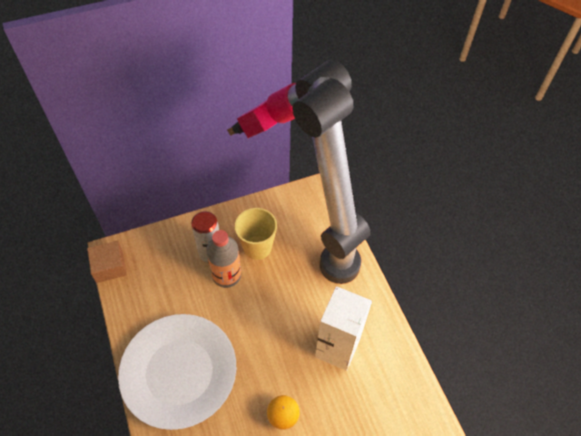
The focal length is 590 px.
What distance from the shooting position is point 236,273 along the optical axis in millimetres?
1233

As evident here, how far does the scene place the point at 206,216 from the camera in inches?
47.23

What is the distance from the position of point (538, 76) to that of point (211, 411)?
2231 mm

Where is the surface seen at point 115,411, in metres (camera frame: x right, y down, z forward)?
(-0.546, 0.602, 1.837)

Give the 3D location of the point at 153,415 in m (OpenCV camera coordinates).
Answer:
(-0.256, 0.370, 1.103)

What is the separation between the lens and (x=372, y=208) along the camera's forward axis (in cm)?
225.5

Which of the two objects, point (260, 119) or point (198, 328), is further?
point (198, 328)

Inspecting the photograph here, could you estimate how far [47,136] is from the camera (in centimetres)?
242.2

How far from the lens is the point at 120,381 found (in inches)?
44.44

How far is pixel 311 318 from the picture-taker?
1.228 m

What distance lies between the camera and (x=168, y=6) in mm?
1247

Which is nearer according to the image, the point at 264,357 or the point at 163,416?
the point at 163,416

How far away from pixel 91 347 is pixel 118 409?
234 mm

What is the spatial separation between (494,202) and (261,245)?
1355 millimetres

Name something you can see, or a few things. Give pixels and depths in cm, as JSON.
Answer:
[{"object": "cup", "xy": [256, 232], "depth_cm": 131.7}, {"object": "plate", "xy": [177, 371], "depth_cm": 115.9}, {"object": "bottle", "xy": [223, 260], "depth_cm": 116.4}, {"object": "box", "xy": [106, 262], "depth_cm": 124.0}]

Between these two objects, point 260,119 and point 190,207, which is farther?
point 190,207

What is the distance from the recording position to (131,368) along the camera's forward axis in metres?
1.151

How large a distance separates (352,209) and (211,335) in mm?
383
